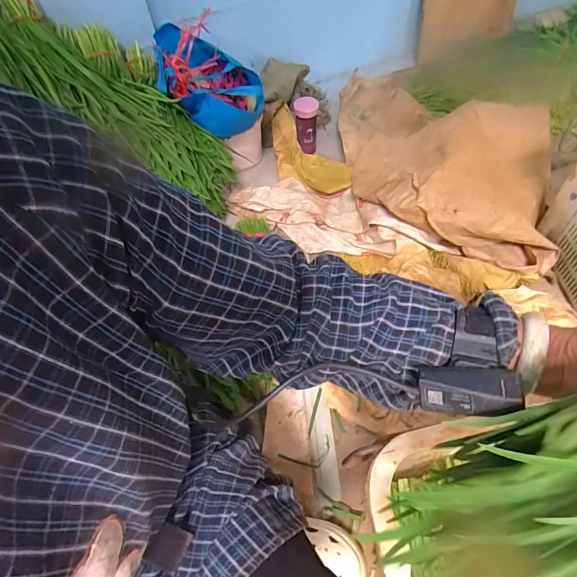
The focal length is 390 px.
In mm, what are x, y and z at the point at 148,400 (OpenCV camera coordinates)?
(-95, 76, 263)

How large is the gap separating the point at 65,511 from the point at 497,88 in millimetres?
1333

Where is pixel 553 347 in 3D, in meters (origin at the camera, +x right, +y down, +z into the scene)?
(0.198, 0.044, 0.290)

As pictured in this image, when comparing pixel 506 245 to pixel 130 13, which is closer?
pixel 506 245

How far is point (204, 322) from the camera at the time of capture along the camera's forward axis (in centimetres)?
25.6

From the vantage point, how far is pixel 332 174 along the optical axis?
104.4 cm

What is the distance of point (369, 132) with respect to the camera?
110.1cm

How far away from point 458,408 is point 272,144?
104.8 cm

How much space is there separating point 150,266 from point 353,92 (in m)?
1.148

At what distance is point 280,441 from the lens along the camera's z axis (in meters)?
0.762

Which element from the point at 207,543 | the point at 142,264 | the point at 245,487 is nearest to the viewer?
the point at 142,264

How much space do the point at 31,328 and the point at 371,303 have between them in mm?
232

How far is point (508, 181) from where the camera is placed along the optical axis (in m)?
0.869

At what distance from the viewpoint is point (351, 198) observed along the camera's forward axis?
1001 millimetres

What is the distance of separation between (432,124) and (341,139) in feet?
0.816

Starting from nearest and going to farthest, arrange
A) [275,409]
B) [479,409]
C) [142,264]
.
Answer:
[142,264]
[479,409]
[275,409]

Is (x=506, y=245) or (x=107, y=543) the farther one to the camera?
(x=506, y=245)

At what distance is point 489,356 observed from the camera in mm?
296

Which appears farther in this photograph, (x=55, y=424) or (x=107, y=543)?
(x=107, y=543)

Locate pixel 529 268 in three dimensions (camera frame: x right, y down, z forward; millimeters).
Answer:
(526, -45, 846)

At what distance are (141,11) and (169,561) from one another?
1.220m

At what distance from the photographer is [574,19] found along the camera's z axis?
1137 mm

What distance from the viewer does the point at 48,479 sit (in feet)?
0.630
